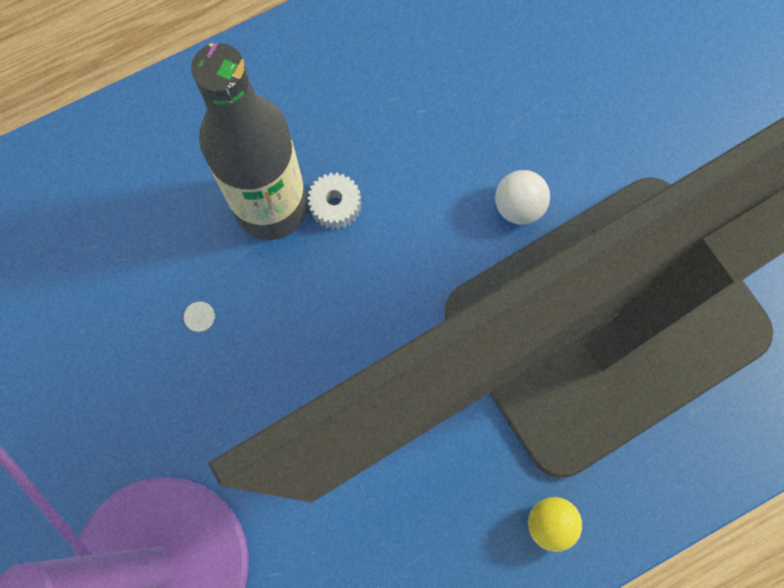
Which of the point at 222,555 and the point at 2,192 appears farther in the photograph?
the point at 2,192

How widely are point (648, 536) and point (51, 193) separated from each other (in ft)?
1.784

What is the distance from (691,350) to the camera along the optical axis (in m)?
0.688

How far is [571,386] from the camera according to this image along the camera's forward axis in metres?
0.681

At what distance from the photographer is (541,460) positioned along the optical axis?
2.189 ft

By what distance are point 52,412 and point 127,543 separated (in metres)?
0.120

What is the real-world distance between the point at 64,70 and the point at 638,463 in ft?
4.019

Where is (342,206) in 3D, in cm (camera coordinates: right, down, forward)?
(-3.9, -7.0, 70.7)

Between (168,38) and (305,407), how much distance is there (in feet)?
4.546

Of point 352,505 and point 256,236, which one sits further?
point 256,236

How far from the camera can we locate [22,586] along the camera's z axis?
40.4 cm

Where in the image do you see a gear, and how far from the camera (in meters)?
(330, 191), 0.713 meters

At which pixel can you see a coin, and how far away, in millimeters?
(199, 317), 702 millimeters

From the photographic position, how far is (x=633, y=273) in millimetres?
403

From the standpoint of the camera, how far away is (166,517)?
2.141 feet

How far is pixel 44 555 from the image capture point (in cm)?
65.9

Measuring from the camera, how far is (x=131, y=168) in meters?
0.734

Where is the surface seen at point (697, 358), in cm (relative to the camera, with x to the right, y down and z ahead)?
(23.6, 5.0, 68.6)

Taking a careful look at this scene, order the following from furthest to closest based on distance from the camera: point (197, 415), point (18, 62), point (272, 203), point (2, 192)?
point (18, 62) > point (2, 192) > point (197, 415) > point (272, 203)
